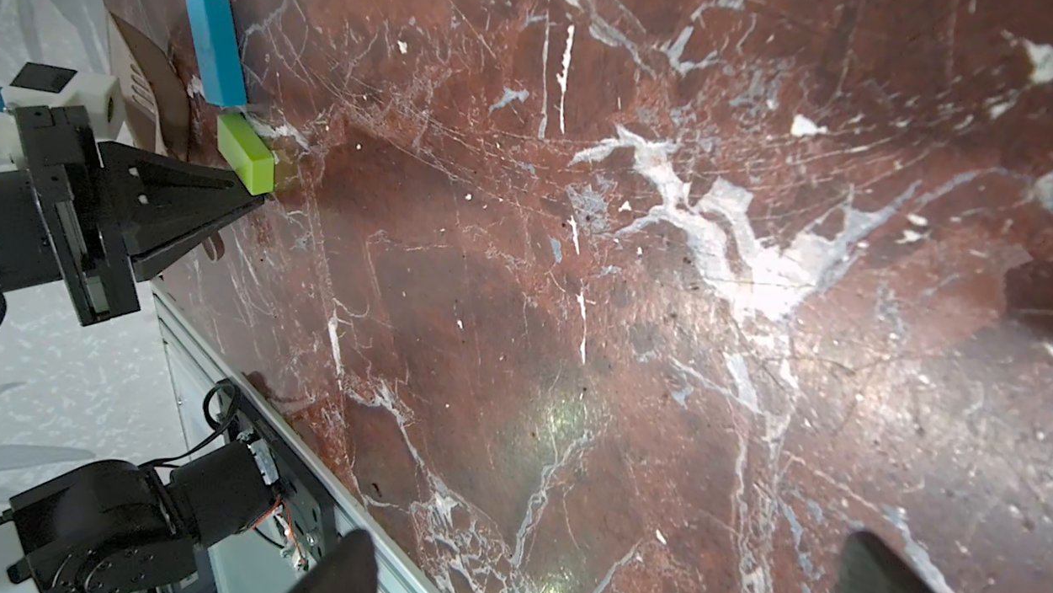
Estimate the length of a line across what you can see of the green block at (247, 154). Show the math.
True size: about 5.5 cm
Opposite edges: (220, 116), (273, 190)
Apparent size = sqrt((273 - 220)^2 + (190 - 116)^2) = 91 px
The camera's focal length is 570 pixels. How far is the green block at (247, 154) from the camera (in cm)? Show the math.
Depth = focal length * true size / apparent size = 570 * 5.5 / 91 = 34.5 cm
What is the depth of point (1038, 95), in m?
0.109
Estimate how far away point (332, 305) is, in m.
0.342
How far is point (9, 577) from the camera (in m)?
0.335
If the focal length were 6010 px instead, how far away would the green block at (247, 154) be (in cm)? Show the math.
Depth = focal length * true size / apparent size = 6010 * 5.5 / 91 = 363.2 cm
